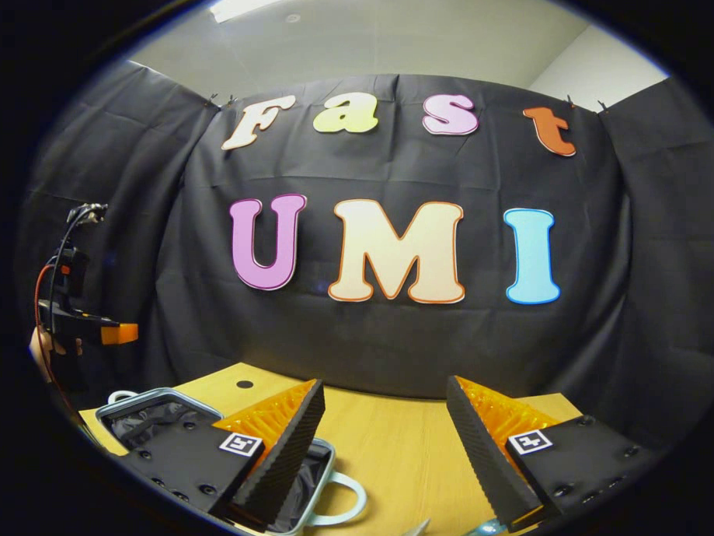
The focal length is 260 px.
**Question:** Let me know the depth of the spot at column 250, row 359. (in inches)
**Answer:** 30.6 inches.

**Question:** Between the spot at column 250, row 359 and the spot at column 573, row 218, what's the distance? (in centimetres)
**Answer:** 121.9 centimetres.

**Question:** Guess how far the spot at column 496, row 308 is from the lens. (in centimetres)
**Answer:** 60.7 centimetres.

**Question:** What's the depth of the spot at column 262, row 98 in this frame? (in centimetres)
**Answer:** 85.5 centimetres.

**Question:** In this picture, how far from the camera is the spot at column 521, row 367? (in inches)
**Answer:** 22.7 inches.

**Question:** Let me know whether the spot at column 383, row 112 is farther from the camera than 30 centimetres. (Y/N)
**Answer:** Y.

